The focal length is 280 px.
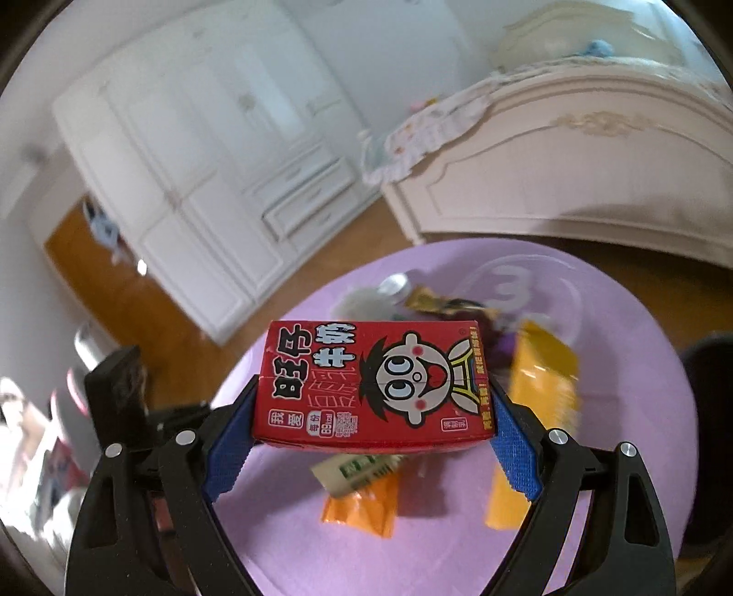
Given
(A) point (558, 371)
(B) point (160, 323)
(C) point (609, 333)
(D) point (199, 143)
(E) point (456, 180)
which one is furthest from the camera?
(B) point (160, 323)

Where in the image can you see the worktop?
(632, 413)

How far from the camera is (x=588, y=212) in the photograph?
26.94 inches

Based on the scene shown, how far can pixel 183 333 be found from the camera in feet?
8.34

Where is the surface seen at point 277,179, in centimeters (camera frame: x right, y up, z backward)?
(-70.4, 95.9, -194.0)

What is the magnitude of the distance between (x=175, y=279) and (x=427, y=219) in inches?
65.28

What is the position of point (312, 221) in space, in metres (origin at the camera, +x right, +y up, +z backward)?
(-0.458, 0.673, -2.196)

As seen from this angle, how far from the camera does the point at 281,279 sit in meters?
2.14

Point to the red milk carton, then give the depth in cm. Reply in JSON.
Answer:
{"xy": [374, 385], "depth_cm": 9.7}

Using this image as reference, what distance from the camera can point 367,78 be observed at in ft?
6.61

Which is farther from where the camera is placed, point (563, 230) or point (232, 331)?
point (232, 331)

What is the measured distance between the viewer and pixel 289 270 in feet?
7.09

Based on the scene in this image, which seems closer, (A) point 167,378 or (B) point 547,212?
(B) point 547,212

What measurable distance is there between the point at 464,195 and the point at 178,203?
5.772 ft

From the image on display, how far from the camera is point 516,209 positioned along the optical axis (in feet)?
2.96

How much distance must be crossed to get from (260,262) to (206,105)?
4.348 ft

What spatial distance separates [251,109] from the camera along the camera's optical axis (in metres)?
1.66

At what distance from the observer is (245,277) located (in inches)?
76.70

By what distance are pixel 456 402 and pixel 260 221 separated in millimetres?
2128
